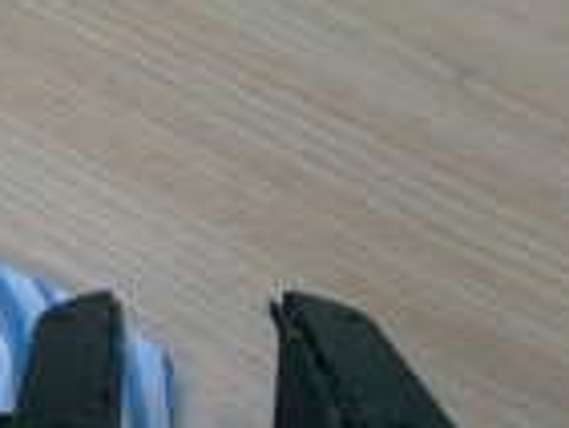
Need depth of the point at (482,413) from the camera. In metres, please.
That's 0.136 m.
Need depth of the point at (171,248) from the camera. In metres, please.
That's 0.146 m.
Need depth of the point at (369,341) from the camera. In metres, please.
That's 0.089 m.
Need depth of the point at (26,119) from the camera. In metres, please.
That's 0.159 m.
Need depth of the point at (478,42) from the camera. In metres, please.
That's 0.175 m.
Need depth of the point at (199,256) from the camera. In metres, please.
That's 0.146 m.
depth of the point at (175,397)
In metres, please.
I'd say 0.131 m.
